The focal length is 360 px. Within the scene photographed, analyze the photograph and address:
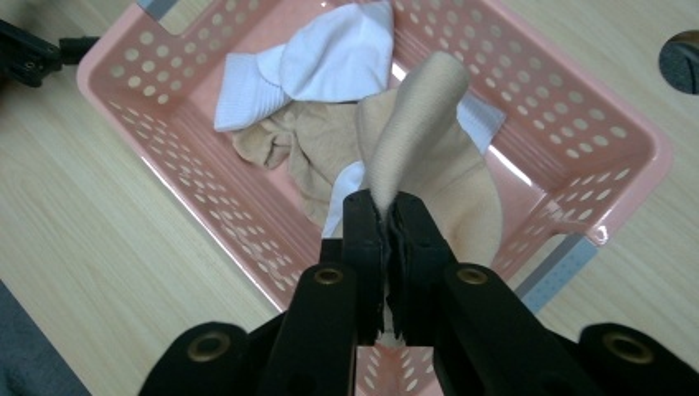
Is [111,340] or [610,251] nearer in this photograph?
[610,251]

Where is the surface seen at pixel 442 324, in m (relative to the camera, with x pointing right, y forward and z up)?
(0.019, 0.074, -0.026)

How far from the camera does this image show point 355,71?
0.880 ft

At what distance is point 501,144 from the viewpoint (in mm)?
271

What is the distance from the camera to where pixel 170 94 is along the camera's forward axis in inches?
11.39

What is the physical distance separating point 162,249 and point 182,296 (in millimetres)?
42

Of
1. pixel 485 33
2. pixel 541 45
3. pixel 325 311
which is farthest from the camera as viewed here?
pixel 485 33

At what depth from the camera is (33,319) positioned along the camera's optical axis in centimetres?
30.6

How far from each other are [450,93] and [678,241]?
256 millimetres

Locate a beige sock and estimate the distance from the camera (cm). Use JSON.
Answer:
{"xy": [421, 131], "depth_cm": 11.0}

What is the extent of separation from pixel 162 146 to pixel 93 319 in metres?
0.172

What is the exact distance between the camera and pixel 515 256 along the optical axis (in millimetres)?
229

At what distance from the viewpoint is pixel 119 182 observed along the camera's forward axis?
0.308 m

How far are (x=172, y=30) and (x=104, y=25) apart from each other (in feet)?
0.397

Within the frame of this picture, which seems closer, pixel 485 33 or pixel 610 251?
pixel 485 33

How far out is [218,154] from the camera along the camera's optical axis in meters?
0.296

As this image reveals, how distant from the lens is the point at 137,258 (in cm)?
30.0

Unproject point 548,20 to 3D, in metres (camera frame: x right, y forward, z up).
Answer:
(0.156, 0.278, 0.139)
